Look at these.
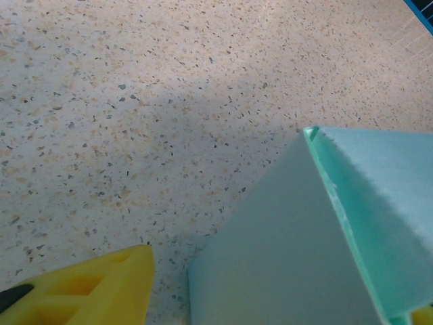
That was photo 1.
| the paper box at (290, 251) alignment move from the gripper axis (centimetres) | right 1.7 and up 2.4 |
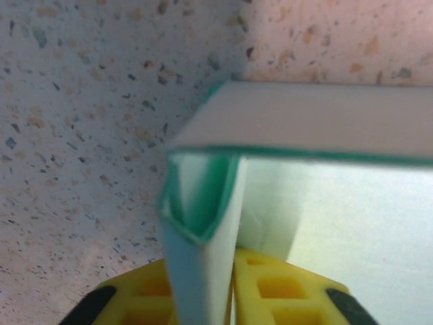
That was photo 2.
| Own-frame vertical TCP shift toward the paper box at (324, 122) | up |
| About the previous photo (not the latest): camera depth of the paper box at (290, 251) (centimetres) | 6.5 |
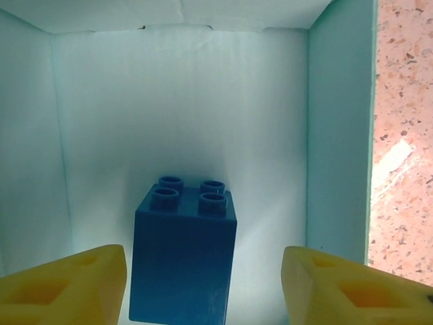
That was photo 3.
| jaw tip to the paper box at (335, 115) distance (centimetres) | 6.3 |
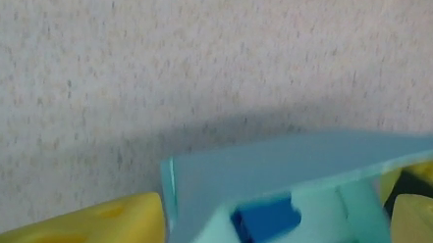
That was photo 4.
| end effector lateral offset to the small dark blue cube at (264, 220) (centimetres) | left 0.9 |
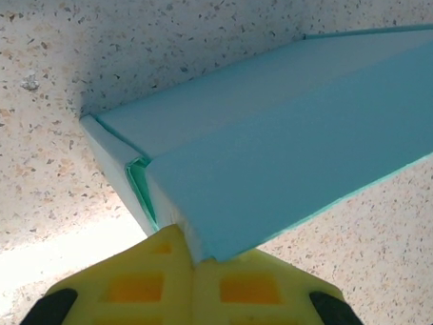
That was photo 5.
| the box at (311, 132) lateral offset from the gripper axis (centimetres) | right 3.1 |
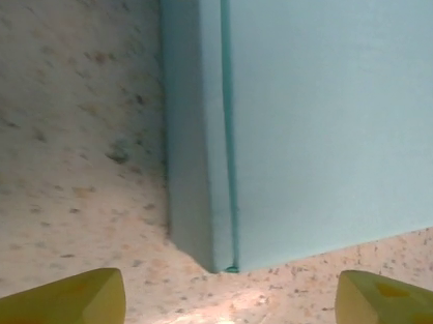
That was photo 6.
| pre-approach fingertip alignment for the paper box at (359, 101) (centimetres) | right 4.4 and up 2.3 |
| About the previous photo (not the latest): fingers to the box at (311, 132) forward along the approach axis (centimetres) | 1.8 |
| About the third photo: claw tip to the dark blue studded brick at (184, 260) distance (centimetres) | 0.7 |
